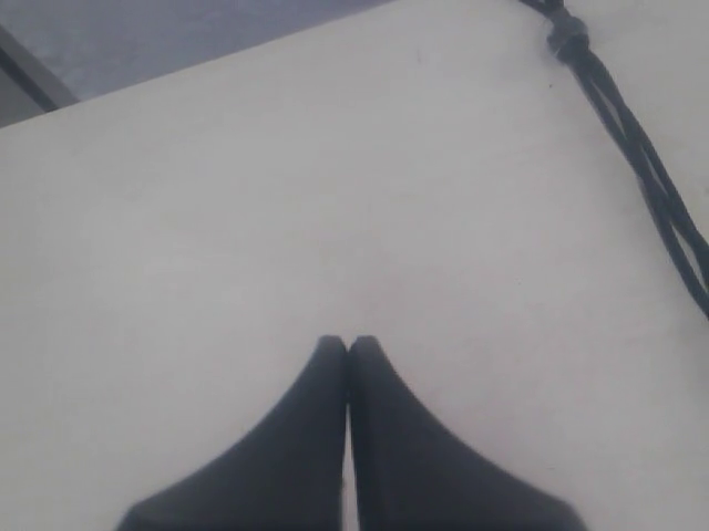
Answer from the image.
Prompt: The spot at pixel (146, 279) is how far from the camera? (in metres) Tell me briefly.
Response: In this image, the depth of the spot at pixel (146, 279) is roughly 0.420m.

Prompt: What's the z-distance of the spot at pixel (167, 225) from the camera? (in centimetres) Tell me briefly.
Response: The camera is separated from the spot at pixel (167, 225) by 44.2cm.

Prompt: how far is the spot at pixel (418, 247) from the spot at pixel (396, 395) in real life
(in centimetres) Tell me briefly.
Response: The spot at pixel (396, 395) and the spot at pixel (418, 247) sit about 30.6cm from each other.

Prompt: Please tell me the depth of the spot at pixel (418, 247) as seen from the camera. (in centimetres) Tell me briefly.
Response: The spot at pixel (418, 247) is at a depth of 39.1cm.

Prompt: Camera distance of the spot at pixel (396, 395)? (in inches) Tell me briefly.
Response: The depth of the spot at pixel (396, 395) is 3.5in.

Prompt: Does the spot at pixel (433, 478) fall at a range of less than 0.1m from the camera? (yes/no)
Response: yes

